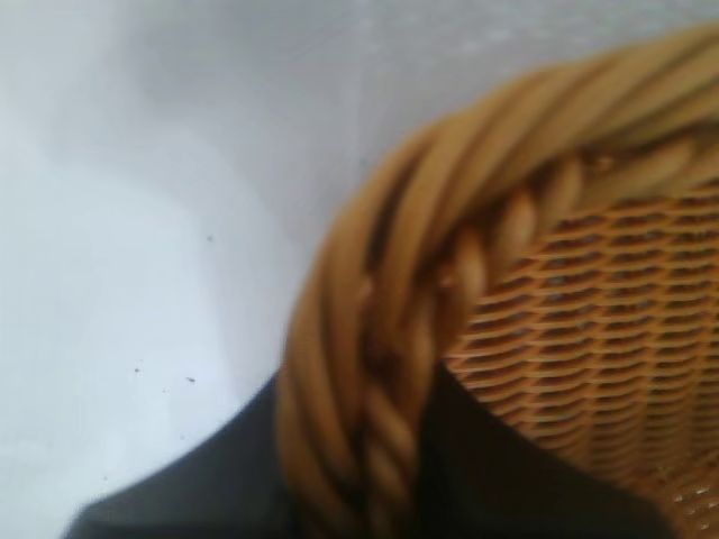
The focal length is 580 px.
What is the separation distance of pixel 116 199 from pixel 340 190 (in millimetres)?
55

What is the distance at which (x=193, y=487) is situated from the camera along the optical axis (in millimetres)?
63

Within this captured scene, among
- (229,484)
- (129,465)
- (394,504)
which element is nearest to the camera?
(229,484)

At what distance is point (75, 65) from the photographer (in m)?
0.126

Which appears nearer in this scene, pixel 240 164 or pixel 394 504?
pixel 394 504

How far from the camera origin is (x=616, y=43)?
0.164 metres

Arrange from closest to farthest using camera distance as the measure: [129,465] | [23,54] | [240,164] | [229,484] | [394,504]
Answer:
1. [229,484]
2. [394,504]
3. [23,54]
4. [240,164]
5. [129,465]

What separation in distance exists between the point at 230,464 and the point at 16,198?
9.5 cm

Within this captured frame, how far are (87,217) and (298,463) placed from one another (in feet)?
0.306

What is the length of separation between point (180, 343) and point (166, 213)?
0.119ft

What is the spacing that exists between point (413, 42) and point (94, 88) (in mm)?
76

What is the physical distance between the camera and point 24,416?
0.492 feet

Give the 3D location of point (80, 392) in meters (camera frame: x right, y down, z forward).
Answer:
(-0.075, 0.036, 0.153)

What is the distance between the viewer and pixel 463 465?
70mm

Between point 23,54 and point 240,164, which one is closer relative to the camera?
point 23,54

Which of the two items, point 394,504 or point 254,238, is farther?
point 254,238

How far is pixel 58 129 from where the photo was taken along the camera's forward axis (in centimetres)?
12.9

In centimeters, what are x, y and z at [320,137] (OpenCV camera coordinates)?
(-1.2, -3.0, 14.8)

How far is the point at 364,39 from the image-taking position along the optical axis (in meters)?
0.143

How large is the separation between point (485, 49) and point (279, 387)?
10.6cm

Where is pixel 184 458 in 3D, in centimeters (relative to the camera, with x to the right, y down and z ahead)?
(-2.2, 2.5, 7.2)

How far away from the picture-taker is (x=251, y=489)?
0.063 meters

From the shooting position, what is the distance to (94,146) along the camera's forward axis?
0.133m
